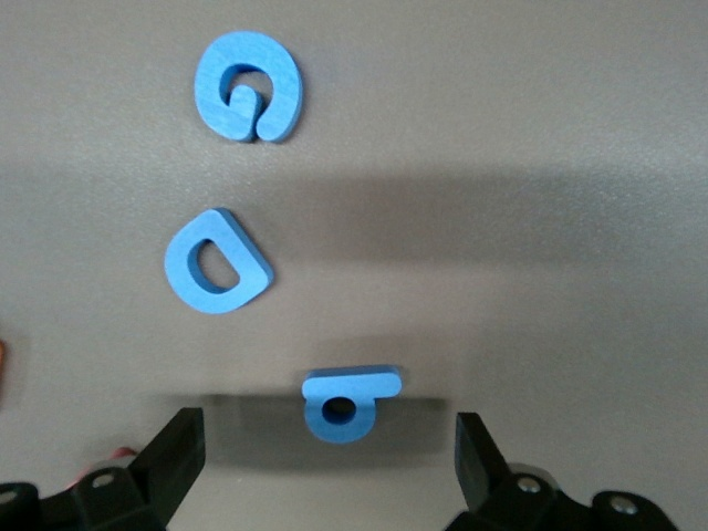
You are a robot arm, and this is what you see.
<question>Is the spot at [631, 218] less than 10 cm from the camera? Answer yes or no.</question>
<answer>No</answer>
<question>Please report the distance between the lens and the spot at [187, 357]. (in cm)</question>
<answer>Approximately 15.1 cm</answer>
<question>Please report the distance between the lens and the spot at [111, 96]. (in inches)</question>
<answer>Approximately 5.3 in</answer>
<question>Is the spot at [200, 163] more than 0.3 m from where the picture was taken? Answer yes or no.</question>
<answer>No</answer>
